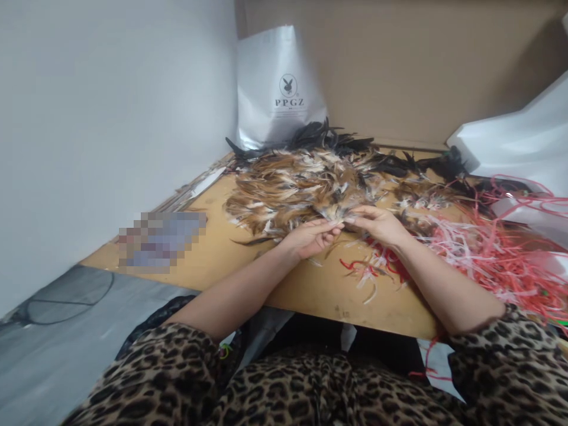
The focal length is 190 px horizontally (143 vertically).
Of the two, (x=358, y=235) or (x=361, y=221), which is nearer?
(x=361, y=221)

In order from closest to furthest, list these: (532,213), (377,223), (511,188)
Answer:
(377,223) < (532,213) < (511,188)

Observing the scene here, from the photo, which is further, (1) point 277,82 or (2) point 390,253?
(1) point 277,82

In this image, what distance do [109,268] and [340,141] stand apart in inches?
28.08

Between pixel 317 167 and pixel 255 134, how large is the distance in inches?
11.70

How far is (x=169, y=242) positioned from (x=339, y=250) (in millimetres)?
356

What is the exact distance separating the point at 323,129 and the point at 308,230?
44.2cm

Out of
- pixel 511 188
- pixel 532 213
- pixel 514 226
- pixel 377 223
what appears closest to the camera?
pixel 377 223

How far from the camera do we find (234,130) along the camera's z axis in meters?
0.615

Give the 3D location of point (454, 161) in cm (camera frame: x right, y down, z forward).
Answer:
(56.4, -22.6, 55.7)

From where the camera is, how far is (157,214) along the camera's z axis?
1.712ft

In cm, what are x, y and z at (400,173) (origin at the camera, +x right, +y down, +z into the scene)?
(36.2, -16.4, 54.2)

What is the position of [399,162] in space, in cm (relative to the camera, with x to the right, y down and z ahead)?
(38.0, -22.0, 57.5)

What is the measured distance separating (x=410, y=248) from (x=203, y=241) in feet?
1.396

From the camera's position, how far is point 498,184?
0.459 m

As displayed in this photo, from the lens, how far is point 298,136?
0.551 meters

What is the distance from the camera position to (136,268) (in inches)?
15.10

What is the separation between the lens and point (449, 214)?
427mm

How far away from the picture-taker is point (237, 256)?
0.388 metres

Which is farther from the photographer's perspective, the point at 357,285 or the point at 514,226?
the point at 514,226

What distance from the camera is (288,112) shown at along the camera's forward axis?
0.508 metres

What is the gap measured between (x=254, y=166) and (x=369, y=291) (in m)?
0.459

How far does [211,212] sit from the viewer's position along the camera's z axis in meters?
0.465
